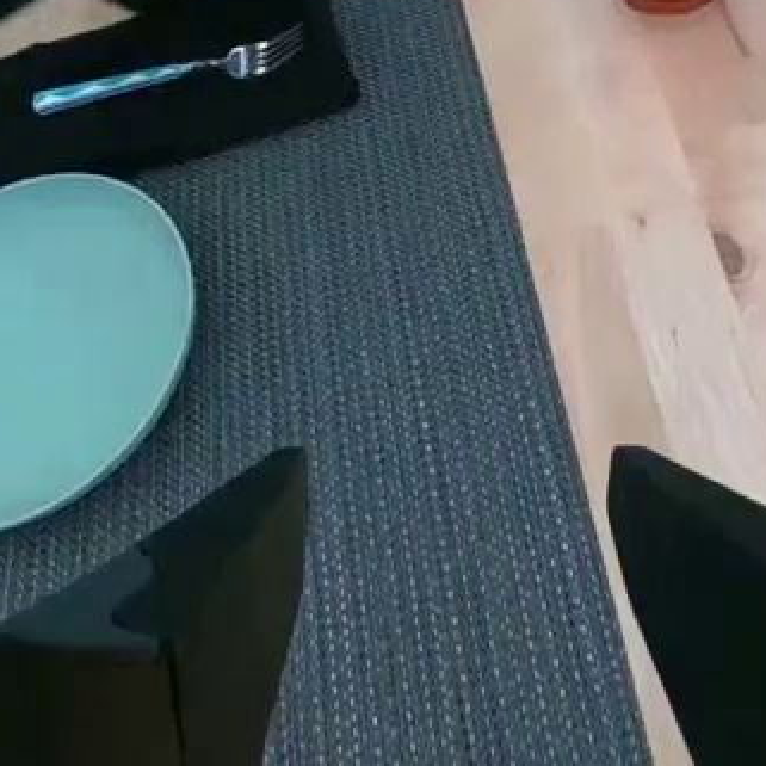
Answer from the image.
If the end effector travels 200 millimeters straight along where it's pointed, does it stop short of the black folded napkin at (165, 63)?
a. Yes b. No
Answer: a.
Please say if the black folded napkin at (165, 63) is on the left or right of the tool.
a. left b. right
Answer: a.
